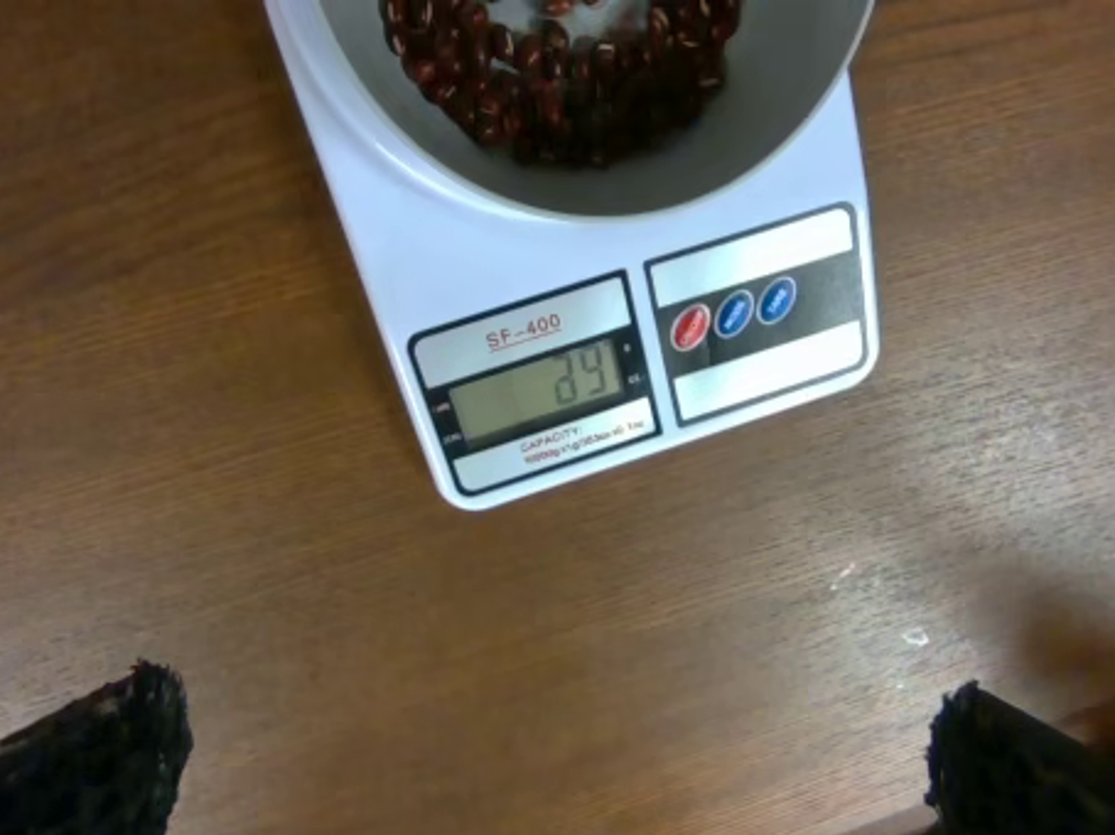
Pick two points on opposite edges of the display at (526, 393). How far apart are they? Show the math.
Actual size ≈ 5.1 cm
Endpoints: (458, 415), (617, 365)
Size in the image = √((617 - 458)² + (415 - 365)²) = 167 px
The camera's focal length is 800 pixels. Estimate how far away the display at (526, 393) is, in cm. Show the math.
Distance from the camera = focal length × actual size / size in the image = 800 × 5.1 / 167 = 24.4 cm
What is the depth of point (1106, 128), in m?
0.276
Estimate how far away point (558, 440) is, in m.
0.253
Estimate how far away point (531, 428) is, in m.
0.250
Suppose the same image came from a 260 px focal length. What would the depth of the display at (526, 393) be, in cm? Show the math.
Distance from the camera = focal length × actual size / size in the image = 260 × 5.1 / 167 = 7.9 cm
